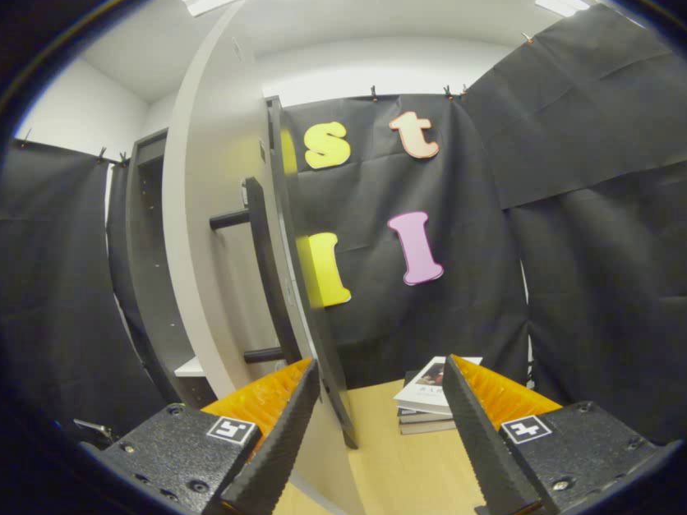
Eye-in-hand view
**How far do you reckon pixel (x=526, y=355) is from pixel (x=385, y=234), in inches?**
Roughly 35.3 inches in a straight line.

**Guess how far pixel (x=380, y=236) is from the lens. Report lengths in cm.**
Roughly 94.4 centimetres from the viewpoint.

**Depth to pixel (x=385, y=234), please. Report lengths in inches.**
Estimated at 37.1 inches.

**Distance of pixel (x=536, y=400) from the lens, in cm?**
Its depth is about 7.1 centimetres.

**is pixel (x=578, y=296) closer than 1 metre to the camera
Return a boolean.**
true

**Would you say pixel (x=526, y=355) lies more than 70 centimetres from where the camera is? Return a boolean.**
true

